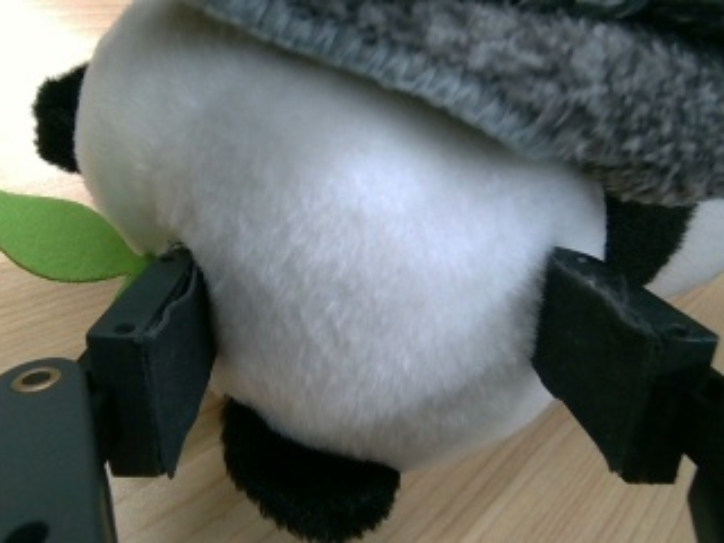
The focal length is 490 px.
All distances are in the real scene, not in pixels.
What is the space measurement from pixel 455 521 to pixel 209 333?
0.338ft

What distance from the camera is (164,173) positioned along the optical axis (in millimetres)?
101

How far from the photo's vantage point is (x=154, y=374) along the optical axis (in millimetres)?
66

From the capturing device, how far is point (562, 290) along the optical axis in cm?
8.7

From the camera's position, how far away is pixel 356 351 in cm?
9.7

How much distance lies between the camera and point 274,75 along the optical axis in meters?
0.091

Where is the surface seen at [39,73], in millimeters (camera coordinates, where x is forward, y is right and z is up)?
(209, -146, 90)

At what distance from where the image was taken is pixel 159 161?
3.98 inches

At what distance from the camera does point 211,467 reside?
0.437 feet

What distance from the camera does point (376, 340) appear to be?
0.316 ft

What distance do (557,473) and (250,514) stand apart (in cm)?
10.3

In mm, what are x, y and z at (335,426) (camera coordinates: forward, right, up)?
(103, -6, -33)

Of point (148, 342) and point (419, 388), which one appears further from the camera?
point (419, 388)

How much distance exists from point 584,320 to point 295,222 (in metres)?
0.052

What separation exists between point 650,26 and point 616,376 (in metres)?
0.059

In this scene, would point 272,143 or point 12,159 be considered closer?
point 272,143

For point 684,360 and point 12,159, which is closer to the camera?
point 684,360

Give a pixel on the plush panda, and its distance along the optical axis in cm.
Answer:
[340, 281], 9.2 cm
